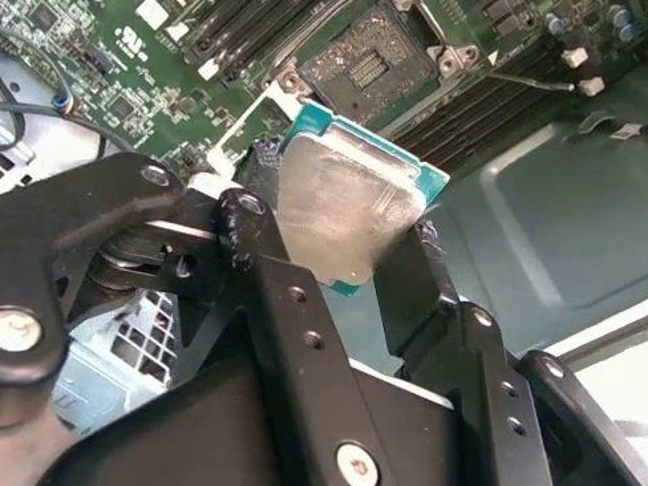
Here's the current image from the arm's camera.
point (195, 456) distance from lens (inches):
2.4
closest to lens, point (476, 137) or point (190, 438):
point (190, 438)
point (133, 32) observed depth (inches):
10.7
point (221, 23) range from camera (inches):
10.5
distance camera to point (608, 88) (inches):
11.5
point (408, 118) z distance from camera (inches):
11.9
